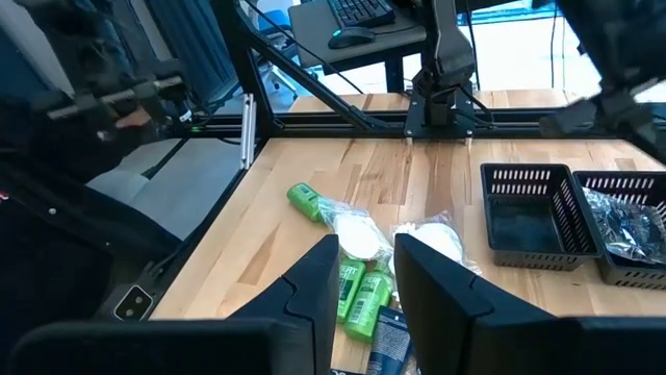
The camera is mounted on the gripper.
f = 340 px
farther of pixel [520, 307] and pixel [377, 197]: pixel [377, 197]
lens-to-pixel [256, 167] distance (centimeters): 67.1
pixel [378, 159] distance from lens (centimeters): 62.4
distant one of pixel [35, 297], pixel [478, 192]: pixel [35, 297]
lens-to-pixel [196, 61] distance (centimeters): 269.0
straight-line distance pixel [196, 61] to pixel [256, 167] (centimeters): 244.5
